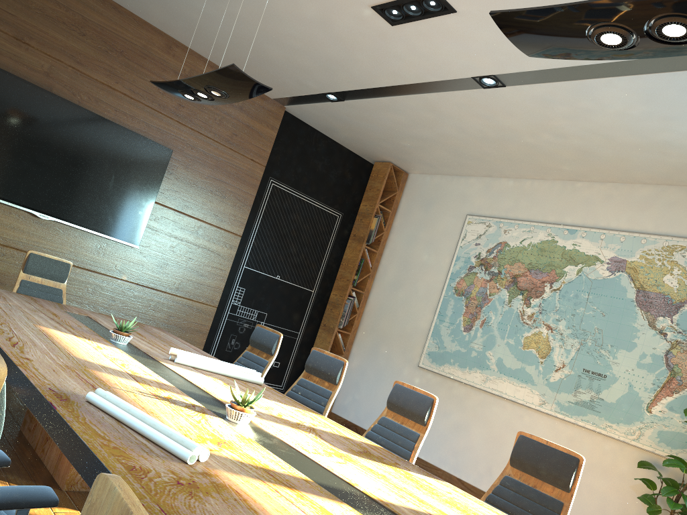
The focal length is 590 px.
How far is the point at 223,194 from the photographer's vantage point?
718cm

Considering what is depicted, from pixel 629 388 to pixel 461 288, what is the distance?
234cm

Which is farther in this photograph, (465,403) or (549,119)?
(465,403)

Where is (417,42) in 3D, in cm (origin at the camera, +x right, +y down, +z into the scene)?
(60, -197, 482)

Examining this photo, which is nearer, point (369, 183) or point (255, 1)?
point (255, 1)

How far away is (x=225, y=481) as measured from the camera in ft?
6.12

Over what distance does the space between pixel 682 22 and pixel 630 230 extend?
4.86 meters

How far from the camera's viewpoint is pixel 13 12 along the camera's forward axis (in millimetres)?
5459

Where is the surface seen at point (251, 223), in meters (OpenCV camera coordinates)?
(-1.18, -0.79, 7.61)

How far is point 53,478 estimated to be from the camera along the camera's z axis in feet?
11.2

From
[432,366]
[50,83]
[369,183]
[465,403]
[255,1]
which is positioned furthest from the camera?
[369,183]

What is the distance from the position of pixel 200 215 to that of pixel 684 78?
5030 mm

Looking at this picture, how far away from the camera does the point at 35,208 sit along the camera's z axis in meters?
5.80

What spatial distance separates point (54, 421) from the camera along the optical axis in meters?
1.99

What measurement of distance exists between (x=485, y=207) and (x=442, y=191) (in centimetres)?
79

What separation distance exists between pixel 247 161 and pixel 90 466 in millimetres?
5973

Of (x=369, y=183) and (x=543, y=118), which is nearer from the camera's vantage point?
(x=543, y=118)

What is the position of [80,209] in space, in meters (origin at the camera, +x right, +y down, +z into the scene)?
(-2.69, -0.77, 6.08)

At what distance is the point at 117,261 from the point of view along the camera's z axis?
648 cm

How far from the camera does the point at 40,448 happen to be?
145 inches

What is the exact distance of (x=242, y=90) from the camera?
372cm

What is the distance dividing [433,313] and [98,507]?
7093 millimetres

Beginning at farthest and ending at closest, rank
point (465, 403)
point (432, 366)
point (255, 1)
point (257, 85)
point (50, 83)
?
point (432, 366) > point (465, 403) > point (50, 83) > point (255, 1) > point (257, 85)
